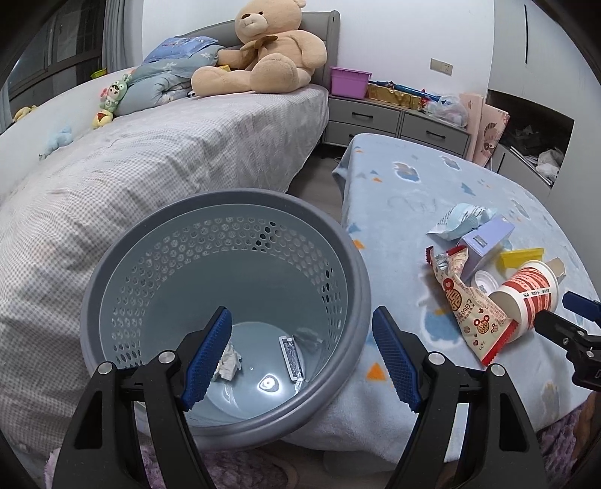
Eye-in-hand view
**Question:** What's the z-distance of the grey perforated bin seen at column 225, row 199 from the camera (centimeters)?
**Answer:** 26.2

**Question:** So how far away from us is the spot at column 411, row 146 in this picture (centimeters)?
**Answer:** 52.2

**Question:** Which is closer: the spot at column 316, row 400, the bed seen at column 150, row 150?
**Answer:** spot at column 316, row 400

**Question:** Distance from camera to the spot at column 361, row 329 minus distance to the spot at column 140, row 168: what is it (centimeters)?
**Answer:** -12.9

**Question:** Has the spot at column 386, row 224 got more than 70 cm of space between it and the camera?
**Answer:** No.

